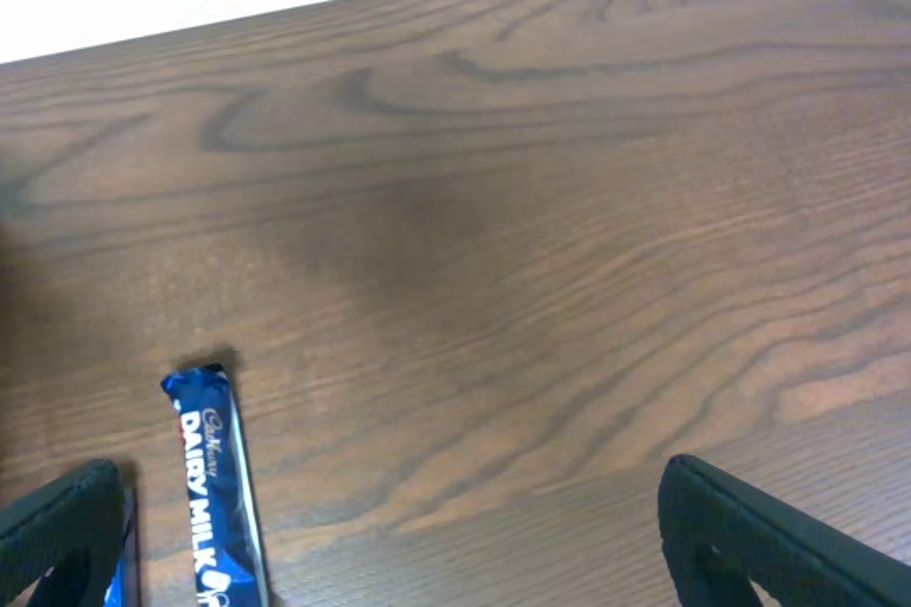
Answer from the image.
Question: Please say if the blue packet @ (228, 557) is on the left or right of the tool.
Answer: Left

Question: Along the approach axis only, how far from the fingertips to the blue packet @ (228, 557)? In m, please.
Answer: 0.112 m

